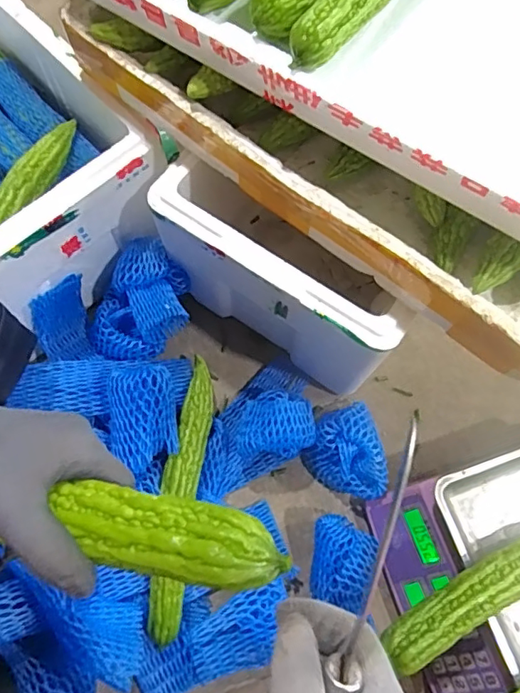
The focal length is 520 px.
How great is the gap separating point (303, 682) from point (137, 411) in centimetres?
39.6

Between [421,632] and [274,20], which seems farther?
[421,632]

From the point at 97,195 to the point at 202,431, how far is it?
0.29 m

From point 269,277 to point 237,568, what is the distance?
0.29 meters

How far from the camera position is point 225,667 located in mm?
591

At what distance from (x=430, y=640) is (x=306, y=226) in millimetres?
389

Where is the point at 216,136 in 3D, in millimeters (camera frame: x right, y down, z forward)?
(-40, -197, 470)

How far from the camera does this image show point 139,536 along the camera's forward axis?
0.904 feet

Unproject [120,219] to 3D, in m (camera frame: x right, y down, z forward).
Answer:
(-0.164, -0.151, 0.608)

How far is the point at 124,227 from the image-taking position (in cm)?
62.0

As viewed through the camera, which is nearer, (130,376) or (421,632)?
(421,632)

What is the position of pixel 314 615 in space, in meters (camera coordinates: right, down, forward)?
(0.026, 0.126, 0.262)

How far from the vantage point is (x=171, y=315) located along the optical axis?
1.976ft

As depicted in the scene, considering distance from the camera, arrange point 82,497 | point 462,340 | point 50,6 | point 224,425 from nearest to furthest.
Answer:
point 82,497, point 462,340, point 224,425, point 50,6

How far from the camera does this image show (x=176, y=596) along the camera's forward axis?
59.5 centimetres

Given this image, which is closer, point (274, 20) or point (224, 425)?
point (274, 20)

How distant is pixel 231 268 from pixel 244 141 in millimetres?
127

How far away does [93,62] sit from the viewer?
0.52 meters

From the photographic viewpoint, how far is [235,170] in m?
0.50

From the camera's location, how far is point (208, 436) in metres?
0.65

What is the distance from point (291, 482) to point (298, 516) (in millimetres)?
40

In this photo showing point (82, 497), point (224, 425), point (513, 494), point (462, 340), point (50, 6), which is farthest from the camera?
point (50, 6)

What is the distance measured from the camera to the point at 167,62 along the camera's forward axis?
48.4cm
